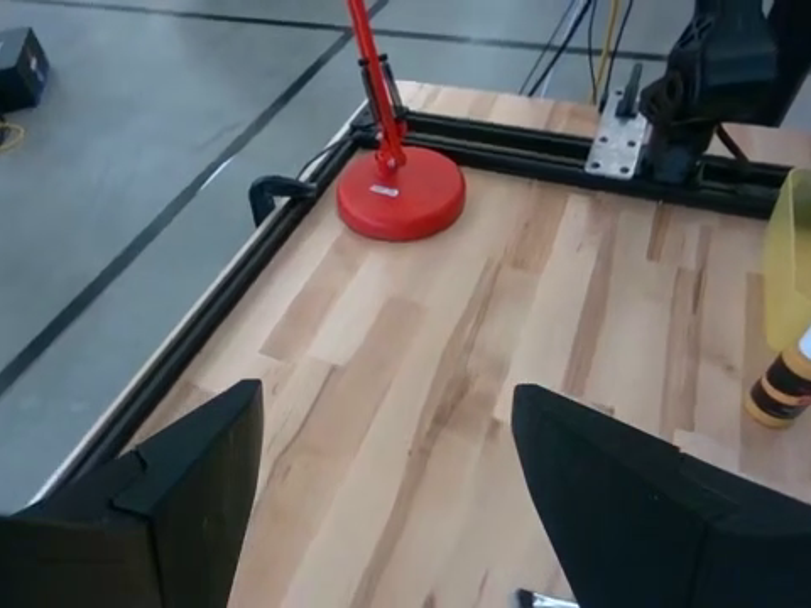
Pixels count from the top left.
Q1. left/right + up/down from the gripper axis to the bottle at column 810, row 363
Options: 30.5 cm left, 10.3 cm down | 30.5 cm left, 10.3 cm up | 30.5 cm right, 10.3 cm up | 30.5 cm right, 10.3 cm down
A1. 30.5 cm right, 10.3 cm down

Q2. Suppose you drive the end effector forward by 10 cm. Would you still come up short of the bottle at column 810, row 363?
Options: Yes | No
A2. Yes

